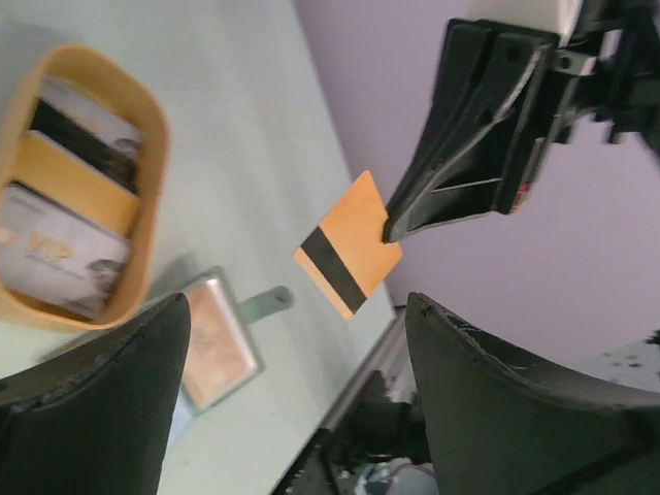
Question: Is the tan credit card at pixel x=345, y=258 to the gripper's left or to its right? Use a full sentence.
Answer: Relative to the end effector, the tan credit card at pixel x=345, y=258 falls on the right.

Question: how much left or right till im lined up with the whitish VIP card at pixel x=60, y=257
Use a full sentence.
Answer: The side-to-side move that centers the gripper on the whitish VIP card at pixel x=60, y=257 is 0.147 m left.

